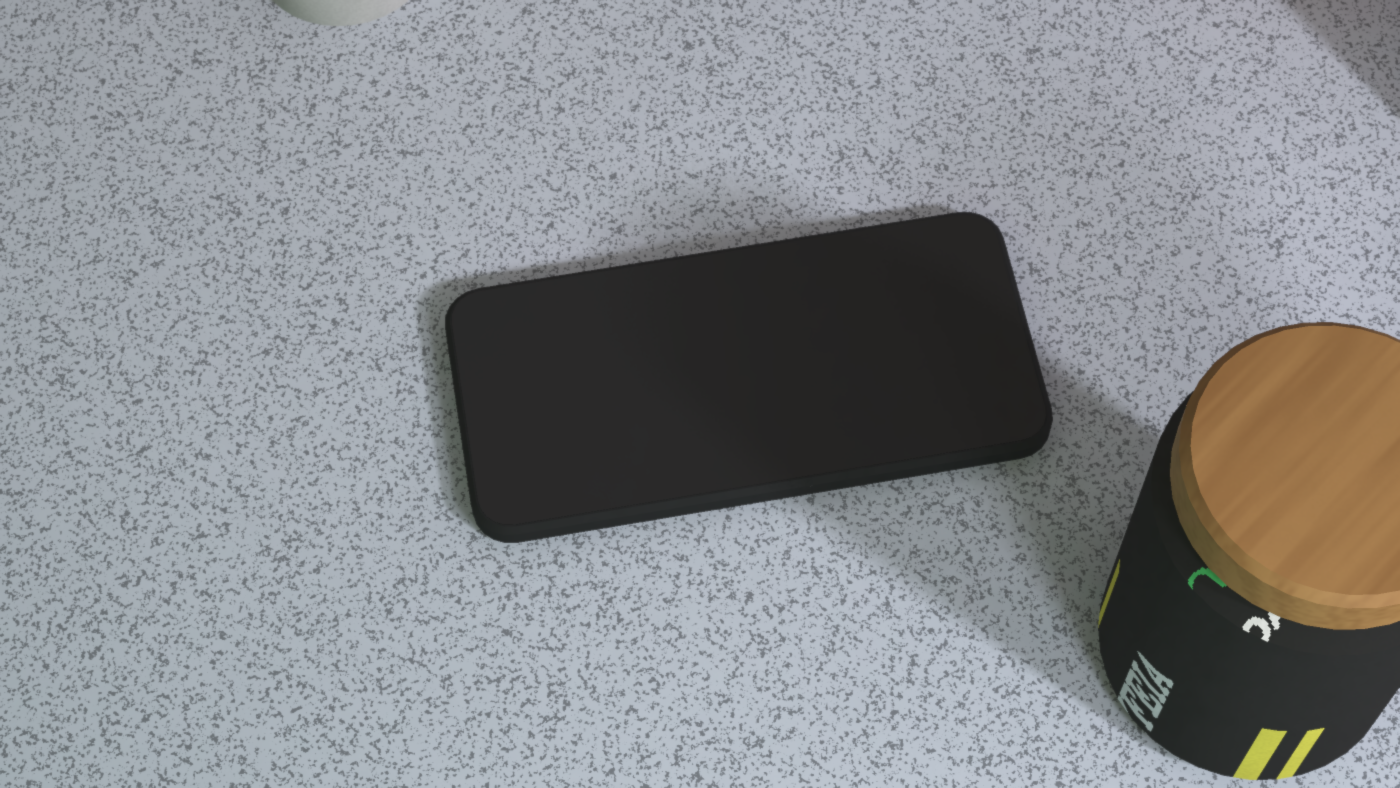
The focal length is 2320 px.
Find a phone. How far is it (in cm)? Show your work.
Pixel: (743, 376)
Edges: (459, 422), (1028, 327)
Apparent span = √((1028 - 459)² + (422 - 327)²) = 577 px
Real span ≈ 14.7 cm
Depth = focal length · real span / apparent span = 2320 · 14.7 / 577 = 59.1 cm
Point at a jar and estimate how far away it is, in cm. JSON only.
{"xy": [1266, 558], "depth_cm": 45.8}
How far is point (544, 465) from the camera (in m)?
0.577
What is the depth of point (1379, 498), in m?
0.464
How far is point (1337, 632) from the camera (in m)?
0.468
